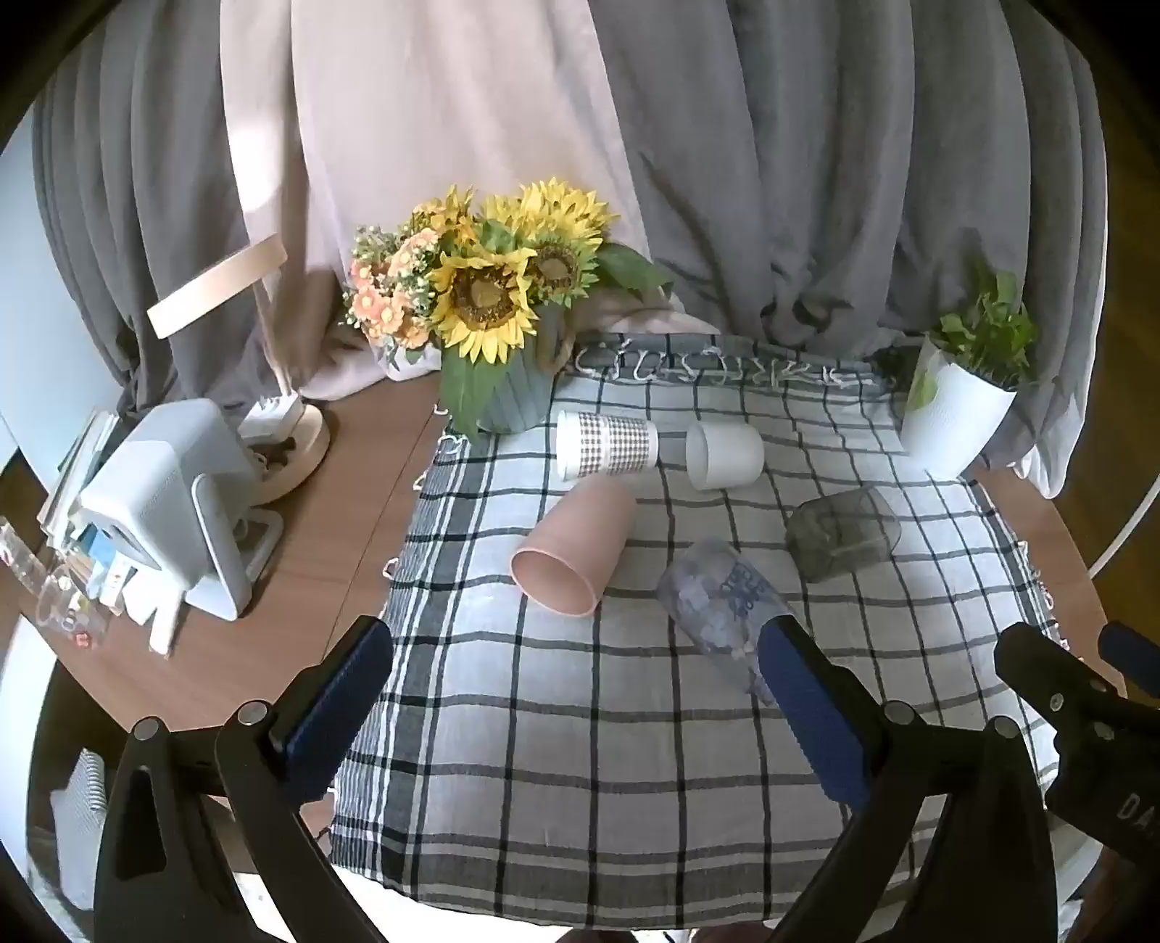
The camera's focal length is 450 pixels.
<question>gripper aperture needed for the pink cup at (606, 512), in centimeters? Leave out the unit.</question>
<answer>6.6</answer>
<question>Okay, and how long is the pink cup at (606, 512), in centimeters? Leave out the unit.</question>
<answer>12.0</answer>
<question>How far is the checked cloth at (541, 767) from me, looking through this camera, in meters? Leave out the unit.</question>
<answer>0.262</answer>
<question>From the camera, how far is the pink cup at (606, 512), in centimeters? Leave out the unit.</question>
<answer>34.7</answer>
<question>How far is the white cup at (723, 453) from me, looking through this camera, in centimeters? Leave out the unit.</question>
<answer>39.1</answer>
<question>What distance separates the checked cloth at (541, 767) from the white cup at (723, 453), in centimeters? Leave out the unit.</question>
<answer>30.2</answer>
